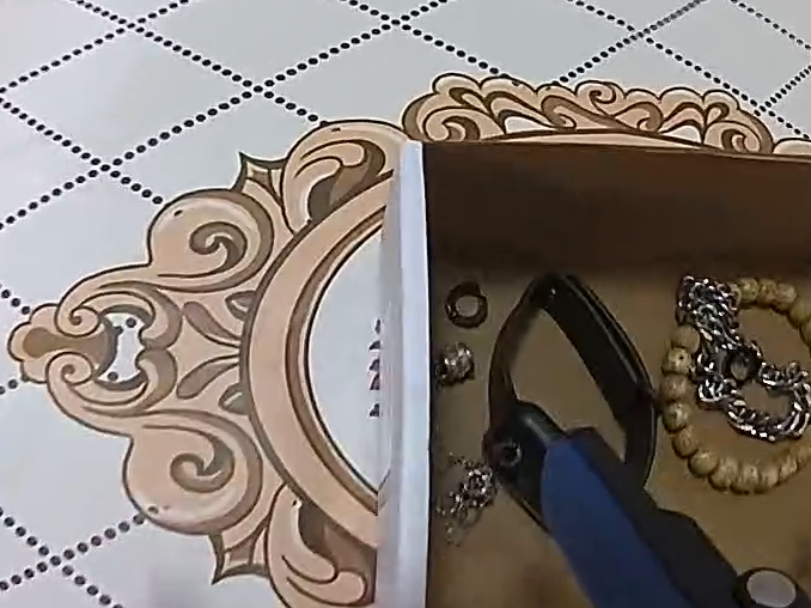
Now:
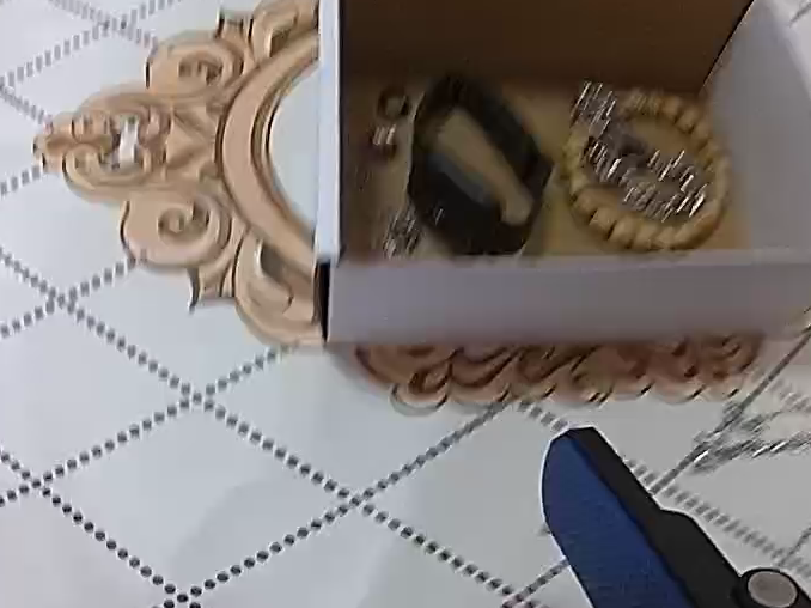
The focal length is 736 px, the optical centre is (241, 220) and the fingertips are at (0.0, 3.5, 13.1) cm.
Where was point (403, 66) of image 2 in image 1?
[481, 257]
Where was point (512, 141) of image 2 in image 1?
[612, 369]
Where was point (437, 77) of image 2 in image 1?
[524, 281]
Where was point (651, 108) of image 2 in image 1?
[761, 298]
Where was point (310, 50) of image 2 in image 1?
[364, 229]
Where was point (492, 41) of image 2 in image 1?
[589, 226]
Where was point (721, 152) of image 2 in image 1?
out of view
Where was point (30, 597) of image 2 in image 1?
out of view
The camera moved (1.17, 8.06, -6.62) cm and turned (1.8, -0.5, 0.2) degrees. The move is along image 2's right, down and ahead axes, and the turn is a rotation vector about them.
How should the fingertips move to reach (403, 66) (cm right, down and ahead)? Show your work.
Same point in image 1: (481, 257)
Lens distortion: small
Without the rotation = (481, 257) rotated by (-1.8, 0.5, -0.2) degrees = (489, 280)
Disparity in y = 280 - 66 = 214 px
Pixels from centre = 280 - 220 = 60 px
Depth = (focal length * move down - pixels from centre * move ahead) / disparity = (736 * 8.06 - 60 * (-6.62)) / 214 = (5932.16 - (-397.2)) / 214 = 6329.36 / 214 = 29.6 cm
Right of the camera ≈ 6.8 cm
Down from the camera ≈ -6.4 cm
Offset = (right, down, depth) - fingertips = (6.8, -6.4, 29.6) - (0.0, 3.5, 13.1) = (6.8, -9.9, 16.5) cm
Would the fingertips close on that exact spot? no
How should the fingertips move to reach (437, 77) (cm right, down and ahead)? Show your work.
Same point in image 1: (524, 281)
Lens distortion: small
Without the rotation = (524, 281) rotated by (-1.8, 0.5, -0.2) degrees = (533, 304)
Disparity in y = 304 - 77 = 227 px
Pixels from centre = 304 - 220 = 84 px
Depth = (focal length * move down - pixels from centre * move ahead) / disparity = (736 * 8.06 - 84 * (-6.62)) / 227 = (5932.16 - (-556.08)) / 227 = 6488.24 / 227 = 28.6 cm
Right of the camera ≈ 7.9 cm
Down from the camera ≈ -5.8 cm
Offset = (right, down, depth) - fingertips = (7.9, -5.8, 28.6) - (0.0, 3.5, 13.1) = (7.9, -9.3, 15.5) cm
Would the fingertips close on that exact spot? no
